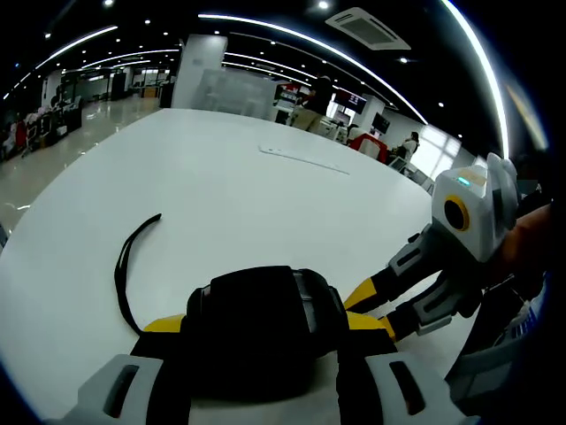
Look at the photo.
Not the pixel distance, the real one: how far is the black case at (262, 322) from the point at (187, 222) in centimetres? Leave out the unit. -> 17.1
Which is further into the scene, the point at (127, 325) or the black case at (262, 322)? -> point at (127, 325)
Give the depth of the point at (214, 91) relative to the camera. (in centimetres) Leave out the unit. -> 85.9
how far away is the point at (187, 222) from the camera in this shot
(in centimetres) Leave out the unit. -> 20.1
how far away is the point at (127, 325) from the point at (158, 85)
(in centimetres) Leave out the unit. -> 638.4
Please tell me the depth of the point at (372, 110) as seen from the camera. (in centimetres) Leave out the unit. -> 499.6
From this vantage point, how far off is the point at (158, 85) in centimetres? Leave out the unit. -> 362.8
